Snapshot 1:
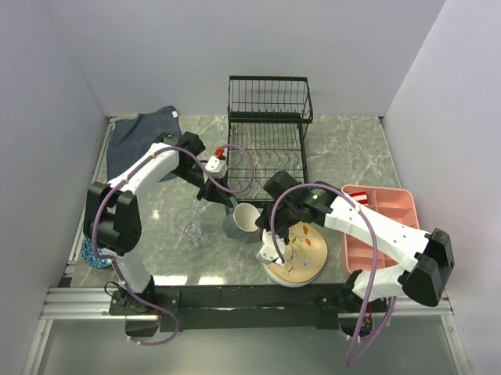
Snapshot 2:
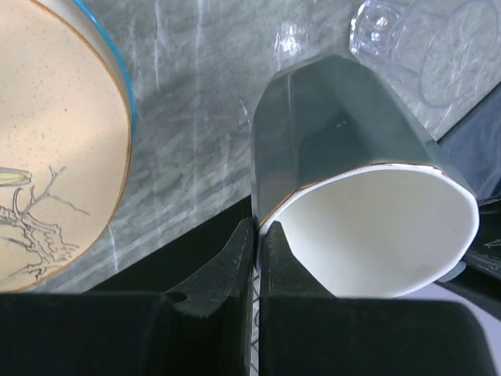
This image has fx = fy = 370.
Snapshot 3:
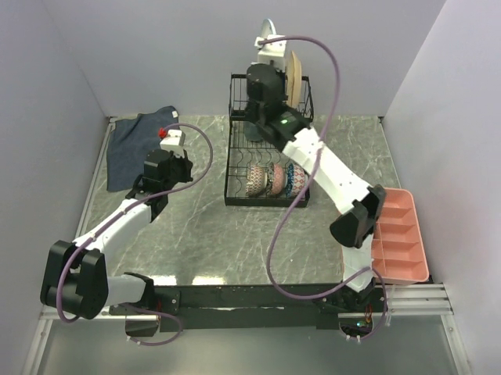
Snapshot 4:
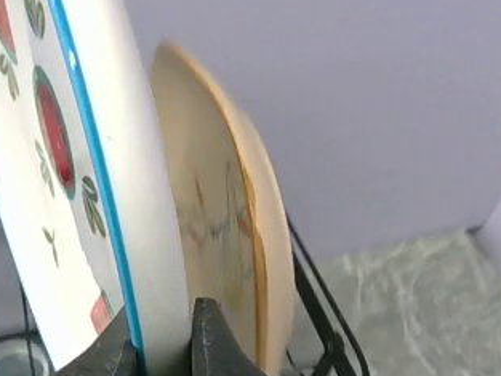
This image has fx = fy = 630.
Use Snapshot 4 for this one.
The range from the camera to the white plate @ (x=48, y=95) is 18.2 cm.
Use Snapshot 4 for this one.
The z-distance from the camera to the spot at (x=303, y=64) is 49.8 cm.
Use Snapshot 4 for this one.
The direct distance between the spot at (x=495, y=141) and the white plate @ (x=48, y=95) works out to 57.7 cm.
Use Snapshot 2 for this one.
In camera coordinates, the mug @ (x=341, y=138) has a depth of 12.7 cm.
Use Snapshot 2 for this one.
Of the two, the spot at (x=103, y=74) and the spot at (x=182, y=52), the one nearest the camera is the spot at (x=103, y=74).
